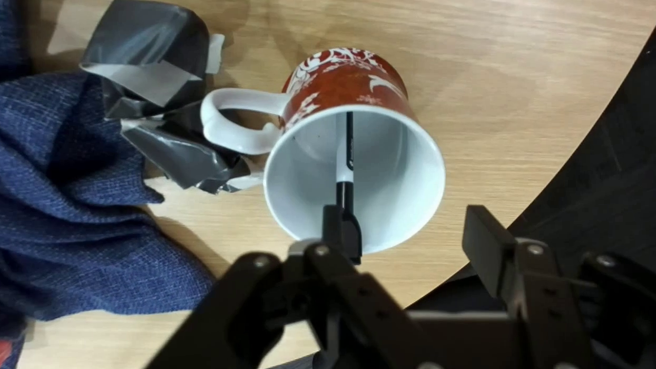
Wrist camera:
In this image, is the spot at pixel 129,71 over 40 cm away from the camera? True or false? False.
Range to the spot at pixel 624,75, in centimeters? 26.7 cm.
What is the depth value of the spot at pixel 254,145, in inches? 7.4 in.
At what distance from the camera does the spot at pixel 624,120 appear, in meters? 1.146 m.
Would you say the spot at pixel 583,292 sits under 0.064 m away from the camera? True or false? False.
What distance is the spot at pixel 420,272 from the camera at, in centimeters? 37.5 cm.
